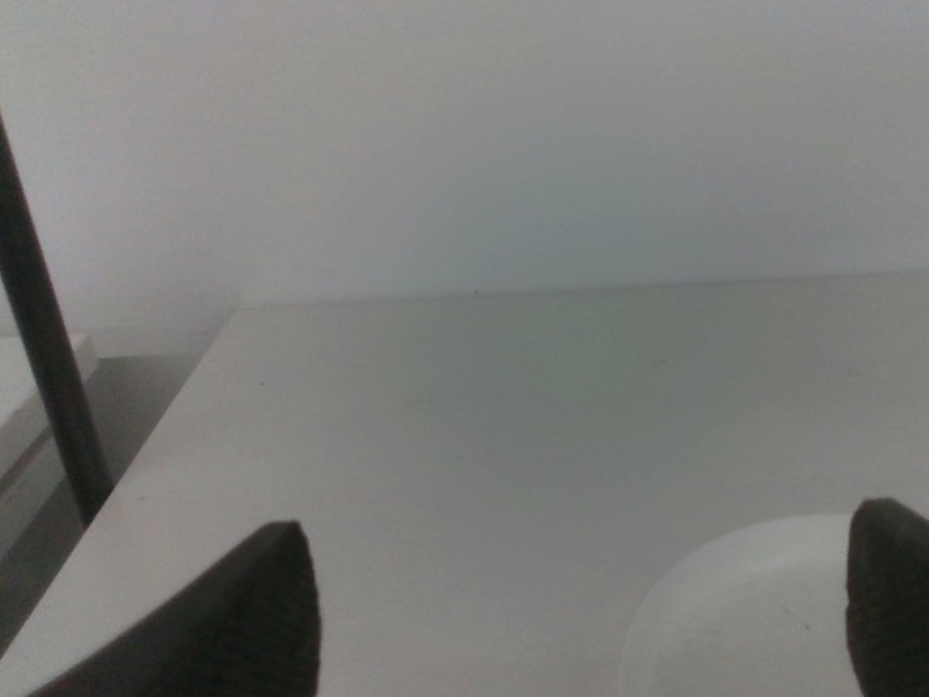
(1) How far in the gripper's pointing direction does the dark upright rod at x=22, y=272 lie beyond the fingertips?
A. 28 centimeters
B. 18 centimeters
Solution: A
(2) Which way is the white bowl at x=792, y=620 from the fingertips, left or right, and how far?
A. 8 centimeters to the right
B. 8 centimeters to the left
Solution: A
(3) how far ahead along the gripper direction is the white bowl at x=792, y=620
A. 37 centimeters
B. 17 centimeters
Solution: B
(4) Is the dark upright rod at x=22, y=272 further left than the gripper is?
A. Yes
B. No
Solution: A
